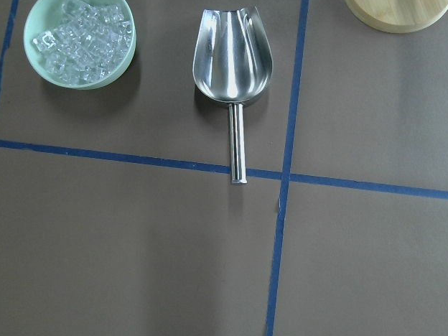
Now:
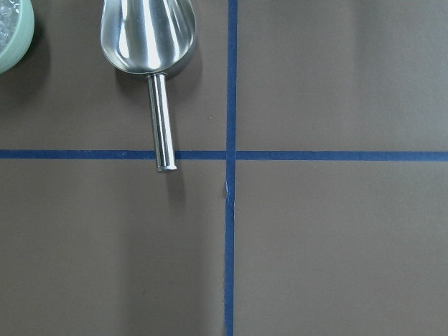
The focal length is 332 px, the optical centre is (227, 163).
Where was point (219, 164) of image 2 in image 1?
[275, 182]
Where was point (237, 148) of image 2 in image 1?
[291, 171]
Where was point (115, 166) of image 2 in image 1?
[186, 175]
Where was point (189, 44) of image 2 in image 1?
[264, 81]
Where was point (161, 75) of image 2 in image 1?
[240, 105]
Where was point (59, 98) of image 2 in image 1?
[144, 113]
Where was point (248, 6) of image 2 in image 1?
[311, 55]
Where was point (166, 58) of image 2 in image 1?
[244, 91]
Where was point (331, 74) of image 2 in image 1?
[376, 118]
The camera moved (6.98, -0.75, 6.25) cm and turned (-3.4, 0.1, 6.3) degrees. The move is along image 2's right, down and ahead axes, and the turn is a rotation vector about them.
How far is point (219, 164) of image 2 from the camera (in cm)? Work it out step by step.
In image 1: (275, 182)
Lens distortion: small
Corrected for the turn = (275, 182) rotated by (3.4, -0.1, -6.3) degrees = (275, 157)
Parallax in x = 275 - 219 = 56 px
Pixels from centre = 275 - 227 = 48 px
Depth = (focal length * move right - pixels from centre * move ahead) / parallax = (332 * 6.98 - 48 * 6.25) / 56 = (2317.36 - 300) / 56 = 2017.36 / 56 = 36.0 cm
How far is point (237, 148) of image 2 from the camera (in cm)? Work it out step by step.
In image 1: (291, 171)
Lens distortion: small
Corrected for the turn = (291, 171) rotated by (3.4, -0.1, -6.3) degrees = (290, 144)
Parallax in x = 290 - 237 = 53 px
Pixels from centre = 290 - 227 = 63 px
Depth = (focal length * move right - pixels from centre * move ahead) / parallax = (332 * 6.98 - 63 * 6.25) / 53 = (2317.36 - 393.75) / 53 = 1923.61 / 53 = 36.3 cm
